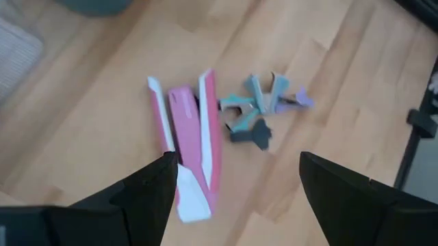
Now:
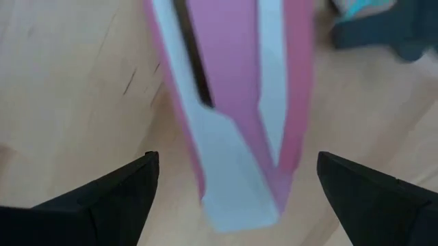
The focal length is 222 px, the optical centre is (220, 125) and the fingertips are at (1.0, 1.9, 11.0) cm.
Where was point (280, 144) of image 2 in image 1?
[210, 180]
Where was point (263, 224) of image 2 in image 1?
[205, 218]
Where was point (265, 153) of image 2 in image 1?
[205, 185]
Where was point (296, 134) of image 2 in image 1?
[216, 177]
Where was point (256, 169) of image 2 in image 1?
[201, 192]
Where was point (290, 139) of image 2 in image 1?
[214, 178]
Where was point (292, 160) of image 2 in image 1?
[215, 187]
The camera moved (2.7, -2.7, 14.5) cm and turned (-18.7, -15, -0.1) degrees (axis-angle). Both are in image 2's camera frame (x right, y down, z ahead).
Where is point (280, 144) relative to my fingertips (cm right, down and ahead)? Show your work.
Same point in image 1: (210, 180)
Lens distortion: small
Without the rotation = (210, 180) rotated by (18.7, 15, 0.1) degrees = (269, 106)
Parallax in y = 106 − 144 = -38 px
Pixels from centre = 106 − 125 = -19 px
Depth = (focal length × move down − pixels from centre × move ahead) / parallax = (222 × (-2.7) − (-19) × 14.5) / (-38) = (-599.4 − (-275.5)) / (-38) = -323.9 / (-38) = 8.5 cm
Right of the camera = (x − centre x) × depth / focal length = (280 − 220) × 8.5 / 222 = 2.3 cm
Down from the camera = (y − centre y) × depth / focal length = (144 − 125) × 8.5 / 222 = 0.7 cm
From the fingertips = (right, down, depth) − fingertips = (2.3, 0.7, 8.5) − (1.0, 1.9, 11.0) = (1.3, -1.2, -2.5) cm
Would closing now pinch that exact spot? no
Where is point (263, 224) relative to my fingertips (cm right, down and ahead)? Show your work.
Same point in image 1: (205, 218)
Lens distortion: small
Without the rotation = (205, 218) rotated by (18.7, 15, 0.1) degrees = (263, 141)
Parallax in y = 141 − 224 = -83 px
Pixels from centre = 141 − 125 = 16 px
Depth = (focal length × move down − pixels from centre × move ahead) / parallax = (222 × (-2.7) − 16 × 14.5) / (-83) = (-599.4 − 232) / (-83) = -831.4 / (-83) = 10.0 cm
Right of the camera = (x − centre x) × depth / focal length = (263 − 220) × 10.0 / 222 = 1.9 cm
Down from the camera = (y − centre y) × depth / focal length = (224 − 125) × 10.0 / 222 = 4.5 cm
From the fingertips = (right, down, depth) − fingertips = (1.9, 4.5, 10.0) − (1.0, 1.9, 11.0) = (0.9, 2.6, -1.0) cm
Would closing now pinch that exact spot? no
